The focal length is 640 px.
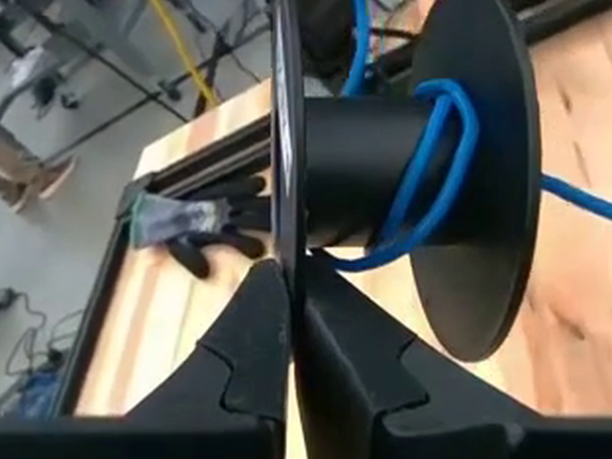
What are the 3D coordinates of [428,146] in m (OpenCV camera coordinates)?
(0.024, -0.017, 0.128)

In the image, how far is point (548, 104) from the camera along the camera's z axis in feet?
1.798

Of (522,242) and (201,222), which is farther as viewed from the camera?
(201,222)

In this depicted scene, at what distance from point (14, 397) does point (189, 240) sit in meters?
1.804

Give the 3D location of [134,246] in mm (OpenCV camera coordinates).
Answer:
(-212, 20, 764)

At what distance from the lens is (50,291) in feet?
8.125

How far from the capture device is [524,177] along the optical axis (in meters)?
0.113

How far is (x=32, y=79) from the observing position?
3.189 m

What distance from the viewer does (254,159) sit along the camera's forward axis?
73.8cm

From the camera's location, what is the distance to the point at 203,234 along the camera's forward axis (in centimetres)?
71.2

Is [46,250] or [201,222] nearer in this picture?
[201,222]

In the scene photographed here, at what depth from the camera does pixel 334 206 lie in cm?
12.6

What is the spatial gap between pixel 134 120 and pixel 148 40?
1.715ft

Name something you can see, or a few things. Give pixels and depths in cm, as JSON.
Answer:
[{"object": "black spool", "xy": [497, 181], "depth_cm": 12.1}]

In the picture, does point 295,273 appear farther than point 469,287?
No

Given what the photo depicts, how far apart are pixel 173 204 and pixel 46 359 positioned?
171.0 centimetres

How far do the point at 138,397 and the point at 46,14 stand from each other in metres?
3.080

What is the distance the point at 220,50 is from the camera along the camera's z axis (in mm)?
2725
